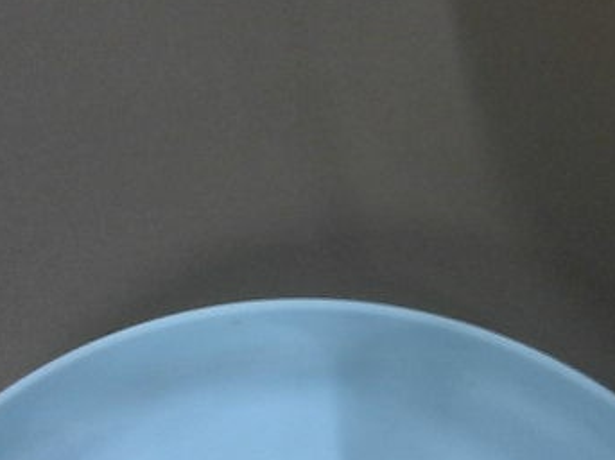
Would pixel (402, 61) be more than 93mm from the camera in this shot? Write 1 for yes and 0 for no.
1

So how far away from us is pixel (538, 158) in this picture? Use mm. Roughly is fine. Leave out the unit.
158

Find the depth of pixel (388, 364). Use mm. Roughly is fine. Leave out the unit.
150

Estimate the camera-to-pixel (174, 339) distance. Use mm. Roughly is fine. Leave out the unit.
145

